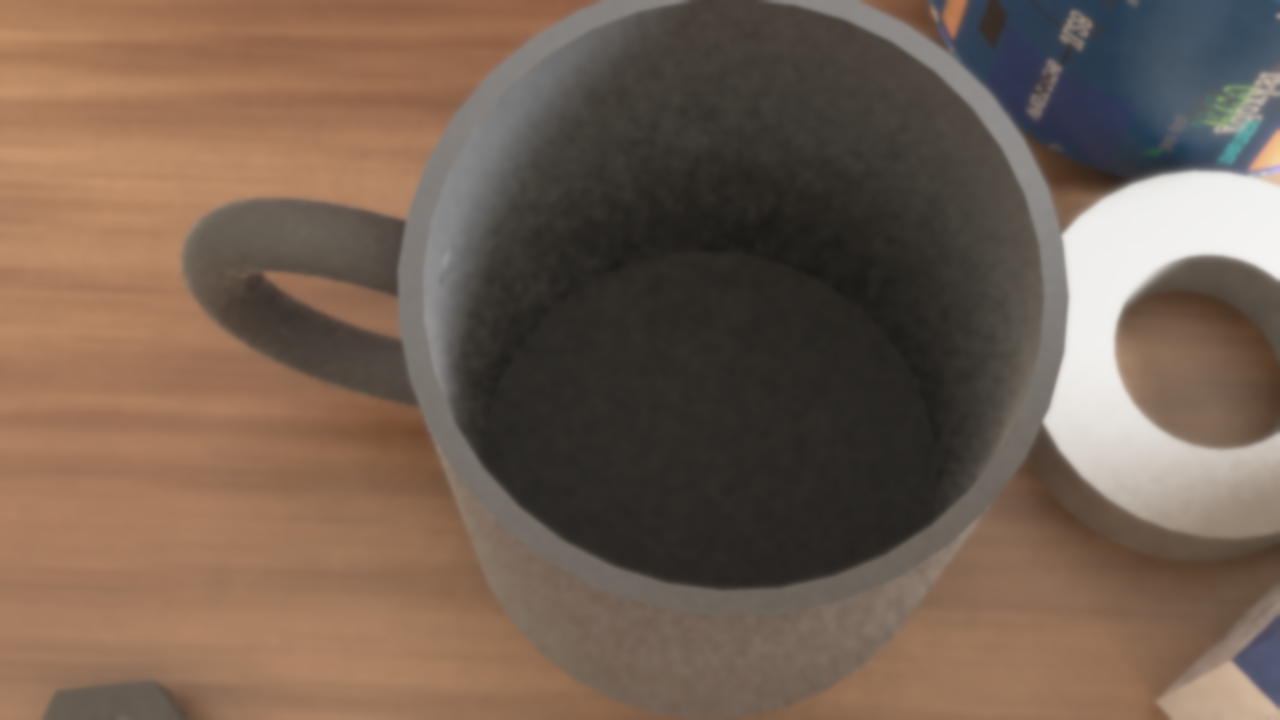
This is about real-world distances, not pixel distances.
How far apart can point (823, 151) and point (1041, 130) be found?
0.217 ft

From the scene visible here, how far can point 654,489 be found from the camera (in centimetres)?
35.0

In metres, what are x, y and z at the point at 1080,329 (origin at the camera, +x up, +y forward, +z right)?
(0.005, 0.341, 0.069)

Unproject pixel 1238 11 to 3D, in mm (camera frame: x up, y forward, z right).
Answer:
(48, 299, 82)

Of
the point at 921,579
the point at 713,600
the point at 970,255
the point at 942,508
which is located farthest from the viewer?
the point at 942,508

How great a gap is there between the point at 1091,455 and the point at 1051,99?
0.06 metres

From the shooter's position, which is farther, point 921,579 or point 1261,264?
point 1261,264

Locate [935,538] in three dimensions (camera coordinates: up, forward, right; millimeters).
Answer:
(-20, 249, 34)

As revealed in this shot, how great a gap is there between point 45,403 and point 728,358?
11.3 cm

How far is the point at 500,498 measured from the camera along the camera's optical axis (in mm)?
251

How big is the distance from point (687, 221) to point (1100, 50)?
0.227 feet

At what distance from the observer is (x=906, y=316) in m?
0.34

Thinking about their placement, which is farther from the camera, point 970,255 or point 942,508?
point 942,508

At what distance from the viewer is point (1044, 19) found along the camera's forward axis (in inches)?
12.94

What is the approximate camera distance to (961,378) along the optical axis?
1.051 ft

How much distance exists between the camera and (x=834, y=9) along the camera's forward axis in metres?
0.27

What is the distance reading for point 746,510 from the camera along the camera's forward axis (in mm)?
349

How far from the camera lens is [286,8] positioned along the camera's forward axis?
0.38 metres

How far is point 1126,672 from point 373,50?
6.44 inches

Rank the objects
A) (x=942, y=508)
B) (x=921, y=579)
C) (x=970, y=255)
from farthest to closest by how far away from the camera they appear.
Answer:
(x=942, y=508)
(x=970, y=255)
(x=921, y=579)

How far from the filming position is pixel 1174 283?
1.178ft

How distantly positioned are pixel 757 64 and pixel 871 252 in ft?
0.18

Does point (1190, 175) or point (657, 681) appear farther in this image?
point (1190, 175)
